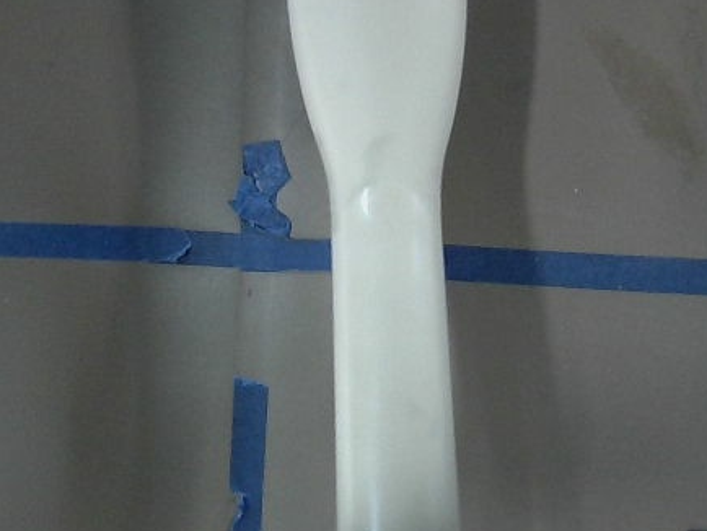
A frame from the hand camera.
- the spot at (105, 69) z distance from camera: 21.6 cm.
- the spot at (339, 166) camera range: 16.6 cm.
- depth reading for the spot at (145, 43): 21.4 cm.
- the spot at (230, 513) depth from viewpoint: 22.1 cm.
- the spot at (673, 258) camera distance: 20.5 cm.
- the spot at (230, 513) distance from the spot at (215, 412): 3.0 cm.
